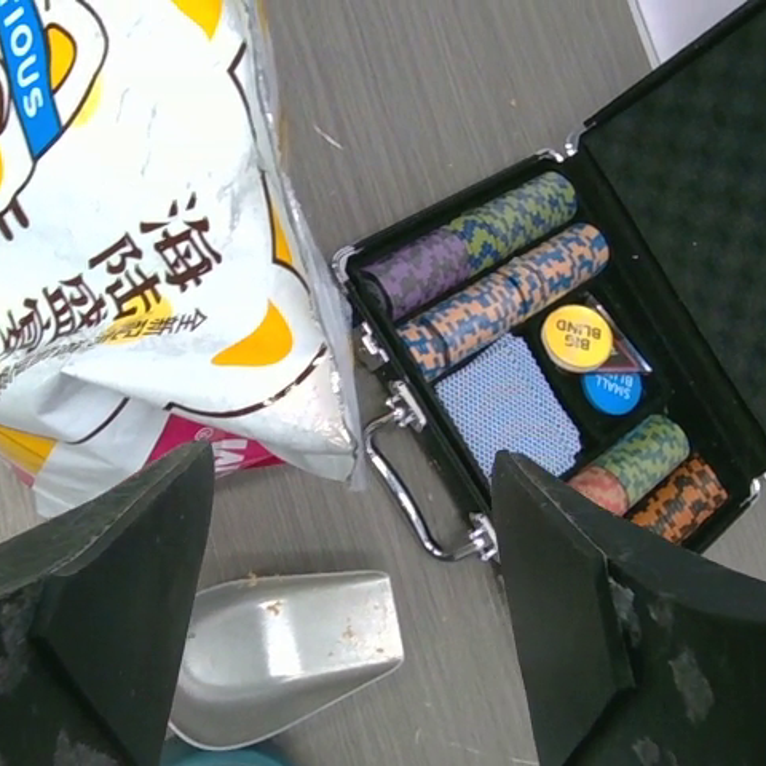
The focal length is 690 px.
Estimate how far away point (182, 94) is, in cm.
18.6
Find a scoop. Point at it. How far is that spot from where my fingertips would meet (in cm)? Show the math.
Where the fingertips would meet: at (345, 463), depth ≈ 14.9 cm
Scoop: at (292, 637), depth ≈ 38.3 cm
Ahead = object depth − fingertip depth = 38.3 − 14.9 = 23.4 cm
Right of the fingertips ≈ -3.4 cm
Down from the fingertips ≈ 12.4 cm
Straight-line distance = √(ahead² + right² + down²) = √(23.4² + (-3.4)² + 12.4²) = 26.7 cm
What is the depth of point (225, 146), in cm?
18.4
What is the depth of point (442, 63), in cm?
53.2
